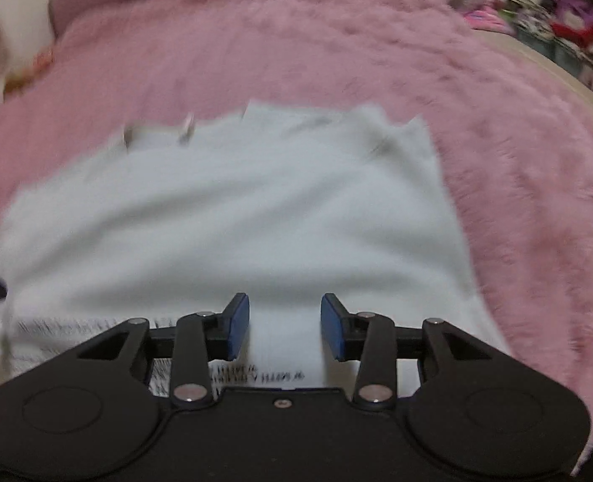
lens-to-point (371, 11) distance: 55.2 cm.
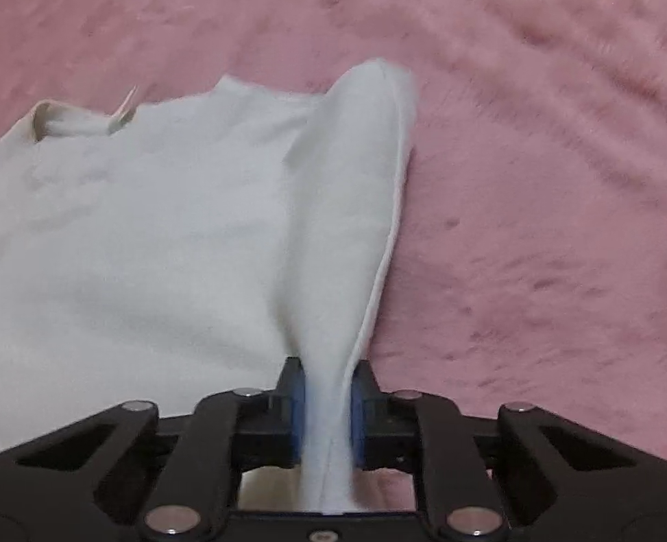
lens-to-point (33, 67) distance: 44.2 cm.
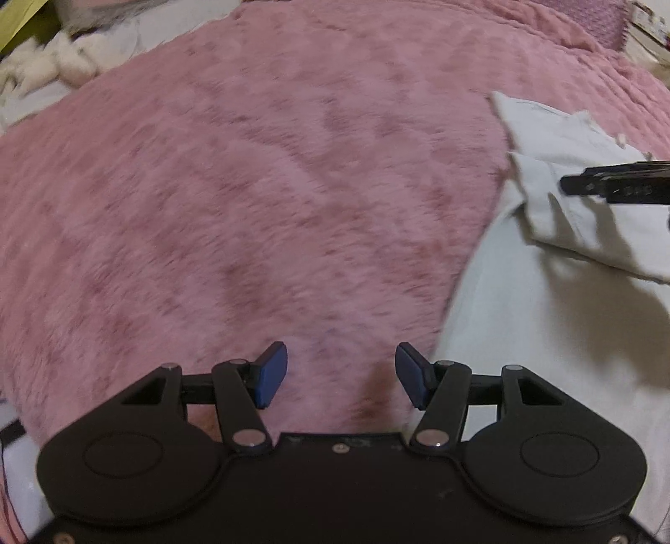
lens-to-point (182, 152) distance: 26.6 cm.
